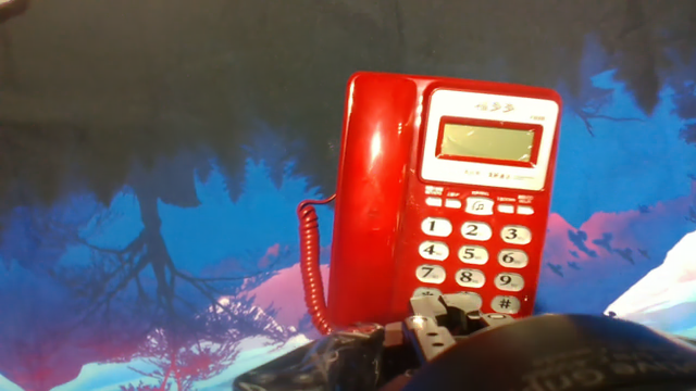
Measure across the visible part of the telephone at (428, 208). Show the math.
Physical size ≈ 17.6 cm
Edge pixels: (326, 199), (546, 220)
Size in the image = √((546 − 326)² + (220 − 199)²) = 221 px
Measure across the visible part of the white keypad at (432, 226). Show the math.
Physical size ≈ 2.3 cm
Edge pixels: (421, 226), (451, 226)
Size in the image = 451 − 421 = 30 px
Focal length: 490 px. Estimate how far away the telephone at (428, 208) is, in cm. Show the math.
Depth = focal length × physical size / size in the image = 490 × 17.6 / 221 = 39.0 cm
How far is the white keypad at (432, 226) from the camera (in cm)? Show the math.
Depth = focal length × physical size / size in the image = 490 × 2.3 / 30 = 37.6 cm
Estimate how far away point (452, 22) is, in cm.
42.9
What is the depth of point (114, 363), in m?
0.409
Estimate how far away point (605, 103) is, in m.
0.428
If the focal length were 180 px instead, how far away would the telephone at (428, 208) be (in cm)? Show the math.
Depth = focal length × physical size / size in the image = 180 × 17.6 / 221 = 14.3 cm
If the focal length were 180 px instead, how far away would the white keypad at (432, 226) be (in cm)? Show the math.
Depth = focal length × physical size / size in the image = 180 × 2.3 / 30 = 13.8 cm
